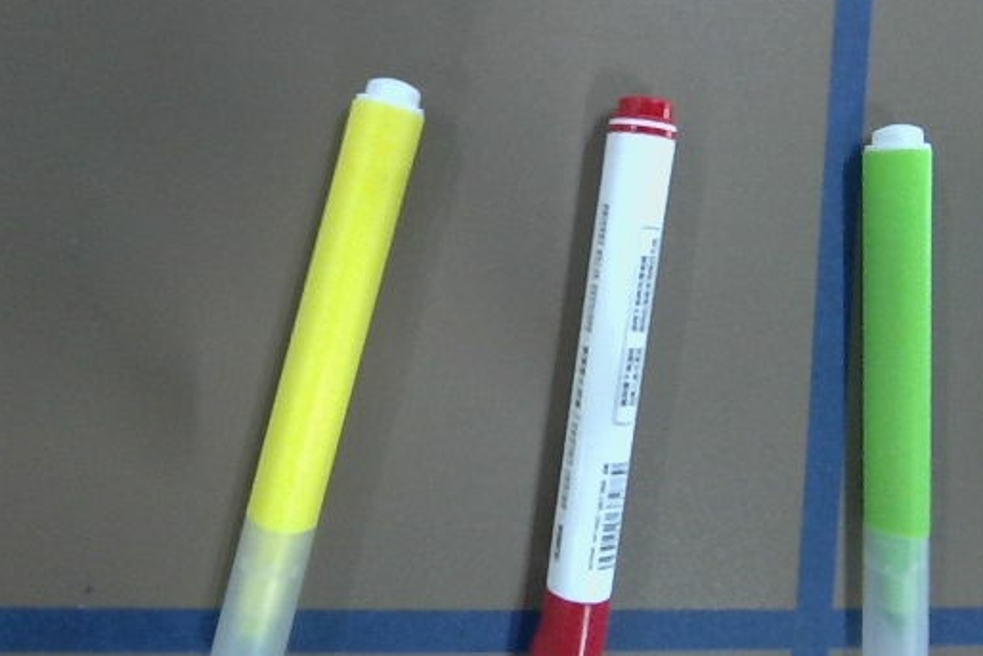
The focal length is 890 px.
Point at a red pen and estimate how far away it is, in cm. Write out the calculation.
Pixel: (570, 635)
Edge pixels: (573, 383), (638, 392)
Span in pixels = sqrt((638 - 573)^2 + (392 - 383)^2) = 66 px
Physical span ≈ 1.4 cm
Distance from the camera = focal length * physical span / span in pixels = 890 * 1.4 / 66 = 18.9 cm
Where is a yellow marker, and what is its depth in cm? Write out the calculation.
Pixel: (385, 115)
Edge pixels: (281, 371), (350, 389)
Span in pixels = sqrt((350 - 281)^2 + (389 - 371)^2) = 71 px
Physical span ≈ 1.5 cm
Distance from the camera = focal length * physical span / span in pixels = 890 * 1.5 / 71 = 18.8 cm
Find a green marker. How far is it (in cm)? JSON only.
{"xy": [897, 153], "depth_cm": 20.7}
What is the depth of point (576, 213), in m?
0.208
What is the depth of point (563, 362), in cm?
20.8
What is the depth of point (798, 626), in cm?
22.0
